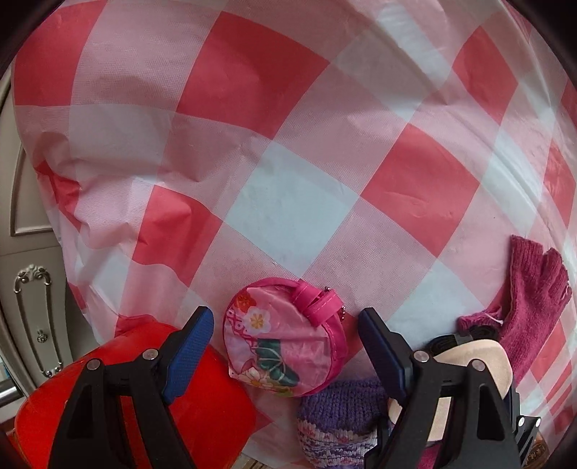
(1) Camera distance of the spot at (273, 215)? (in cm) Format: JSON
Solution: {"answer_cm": 11.6}
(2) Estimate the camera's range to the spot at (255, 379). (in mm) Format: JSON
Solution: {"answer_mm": 103}
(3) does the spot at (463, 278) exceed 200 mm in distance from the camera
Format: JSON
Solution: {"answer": false}
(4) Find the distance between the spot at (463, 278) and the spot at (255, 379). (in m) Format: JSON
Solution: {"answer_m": 0.126}
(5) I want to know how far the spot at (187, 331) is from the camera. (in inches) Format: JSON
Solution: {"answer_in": 3.5}
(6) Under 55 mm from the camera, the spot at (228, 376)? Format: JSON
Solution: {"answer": false}
